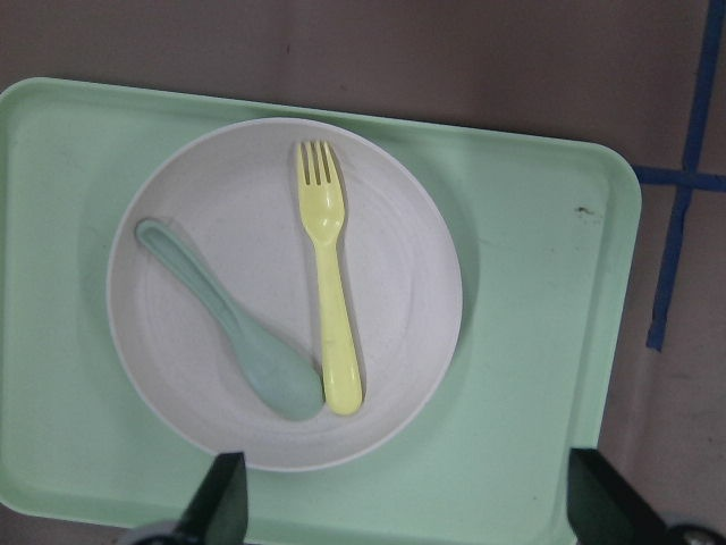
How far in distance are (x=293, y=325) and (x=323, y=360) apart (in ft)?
0.09

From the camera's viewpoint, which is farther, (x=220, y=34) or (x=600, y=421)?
(x=600, y=421)

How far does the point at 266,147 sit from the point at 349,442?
0.18 metres

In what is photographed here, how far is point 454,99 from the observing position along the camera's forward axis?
0.31 metres

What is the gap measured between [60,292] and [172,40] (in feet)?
0.54

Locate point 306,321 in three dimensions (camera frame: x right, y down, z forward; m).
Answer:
(-0.039, 0.032, 0.320)

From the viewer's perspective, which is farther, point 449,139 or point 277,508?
point 277,508

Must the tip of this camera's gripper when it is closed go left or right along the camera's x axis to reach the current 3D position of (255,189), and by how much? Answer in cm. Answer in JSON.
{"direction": "left", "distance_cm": 7.8}

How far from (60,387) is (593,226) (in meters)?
0.34

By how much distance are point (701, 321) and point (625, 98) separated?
145 mm

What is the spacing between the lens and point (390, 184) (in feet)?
0.98

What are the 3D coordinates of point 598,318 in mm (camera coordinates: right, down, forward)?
(140, 30, 321)

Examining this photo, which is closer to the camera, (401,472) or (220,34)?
(220,34)

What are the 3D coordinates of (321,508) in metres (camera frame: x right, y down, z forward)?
(-0.031, 0.153, 0.336)

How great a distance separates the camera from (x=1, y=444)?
323mm

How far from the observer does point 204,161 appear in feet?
0.97

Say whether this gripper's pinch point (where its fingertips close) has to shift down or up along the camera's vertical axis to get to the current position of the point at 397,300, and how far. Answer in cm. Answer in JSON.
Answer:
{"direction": "up", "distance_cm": 4.1}

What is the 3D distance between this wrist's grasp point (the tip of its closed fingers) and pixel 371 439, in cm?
16.1

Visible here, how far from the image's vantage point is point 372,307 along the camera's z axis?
319 millimetres

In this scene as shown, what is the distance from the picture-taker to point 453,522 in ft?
1.11

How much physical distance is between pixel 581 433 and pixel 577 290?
0.09 metres

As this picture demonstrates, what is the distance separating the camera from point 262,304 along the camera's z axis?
1.044 feet

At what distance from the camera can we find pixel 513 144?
12.10 inches

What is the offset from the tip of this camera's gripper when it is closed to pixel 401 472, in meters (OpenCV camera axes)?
(0.009, 0.070, 0.174)

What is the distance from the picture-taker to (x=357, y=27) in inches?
11.89
